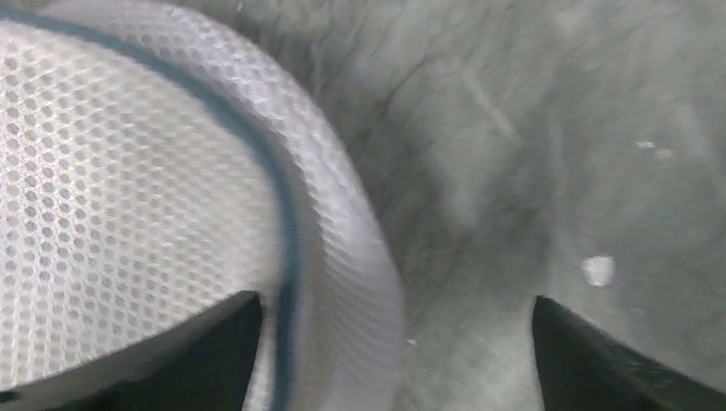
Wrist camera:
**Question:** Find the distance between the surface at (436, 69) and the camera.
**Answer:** Its depth is about 17.8 cm.

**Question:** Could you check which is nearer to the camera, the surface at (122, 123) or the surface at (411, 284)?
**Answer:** The closer one is the surface at (122, 123).

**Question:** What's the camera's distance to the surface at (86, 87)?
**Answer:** 14.7 cm, roughly.

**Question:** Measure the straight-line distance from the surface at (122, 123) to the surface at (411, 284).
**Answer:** Straight line: 10.1 cm.

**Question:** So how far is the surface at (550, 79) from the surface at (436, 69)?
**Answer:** roughly 3.7 cm

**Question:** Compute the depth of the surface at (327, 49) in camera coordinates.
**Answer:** I'd estimate 18.5 cm.

